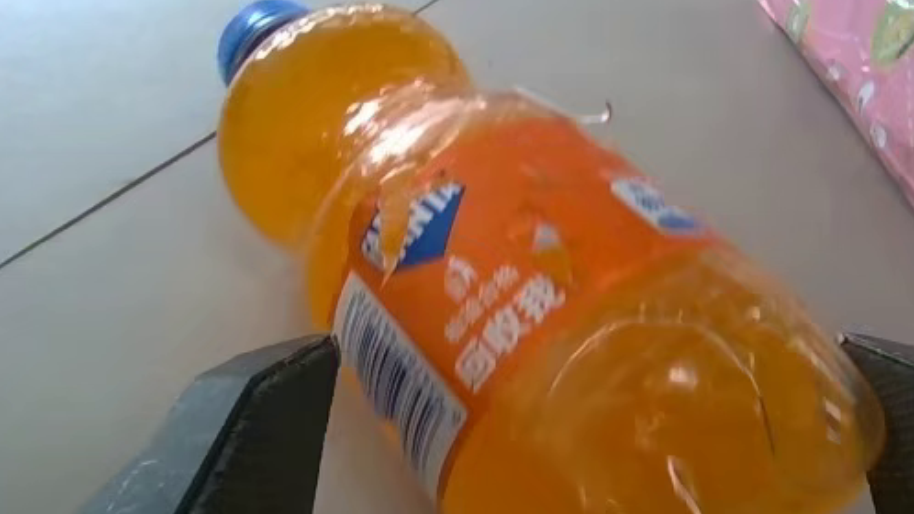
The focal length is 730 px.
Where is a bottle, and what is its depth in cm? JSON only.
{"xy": [617, 410], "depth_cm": 8.5}
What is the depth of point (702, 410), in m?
0.082
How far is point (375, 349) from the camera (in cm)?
11.5
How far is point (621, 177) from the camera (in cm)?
11.1
